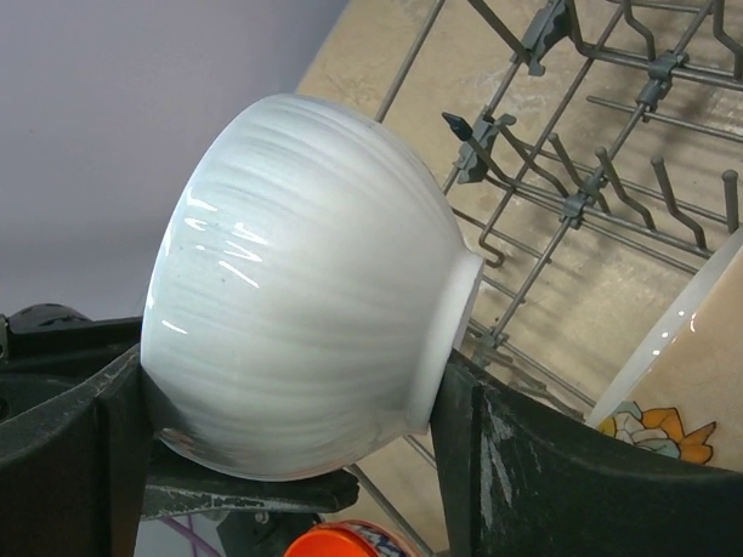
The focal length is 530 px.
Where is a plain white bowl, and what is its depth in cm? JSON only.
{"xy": [298, 328], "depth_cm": 11.5}
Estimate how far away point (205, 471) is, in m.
0.172
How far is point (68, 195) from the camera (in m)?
0.592
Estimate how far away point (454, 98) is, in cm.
43.0
